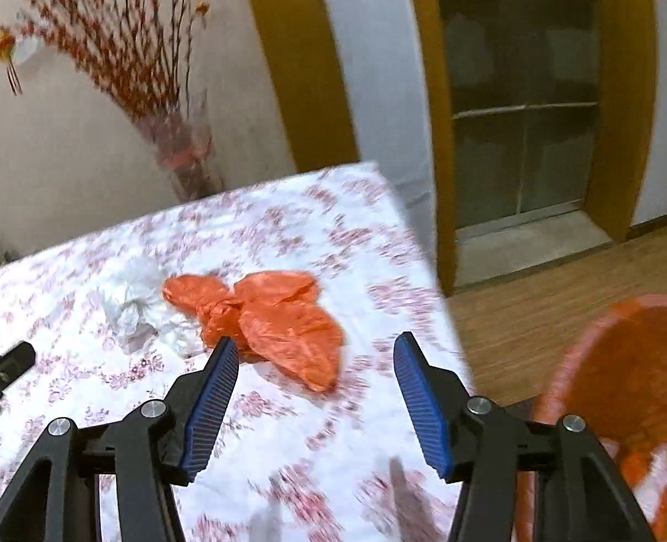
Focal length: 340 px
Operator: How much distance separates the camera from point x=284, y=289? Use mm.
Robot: approximately 263 millimeters
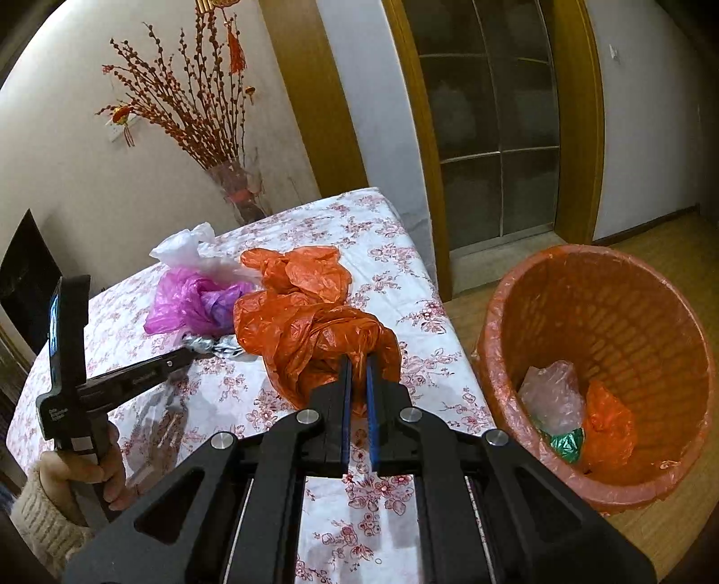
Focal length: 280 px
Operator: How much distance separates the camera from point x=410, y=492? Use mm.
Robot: approximately 128 millimeters
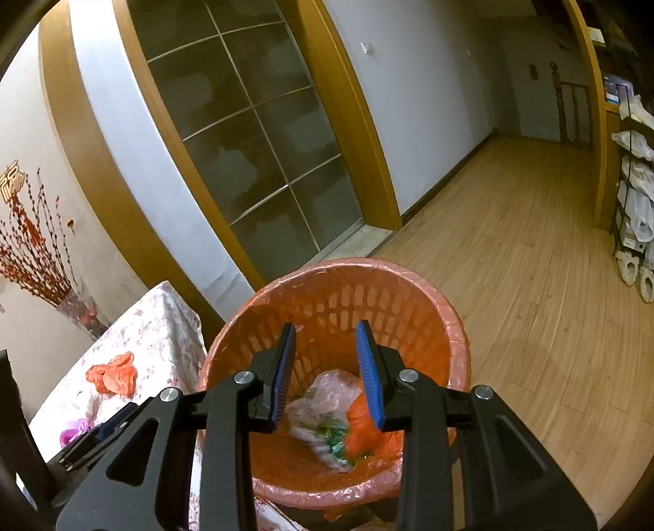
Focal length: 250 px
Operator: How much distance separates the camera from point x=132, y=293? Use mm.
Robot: approximately 775 millimeters
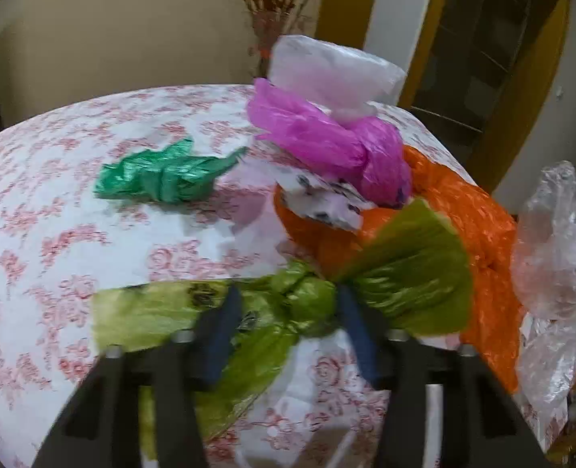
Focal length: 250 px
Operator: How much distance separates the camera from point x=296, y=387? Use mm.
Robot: approximately 106 millimeters
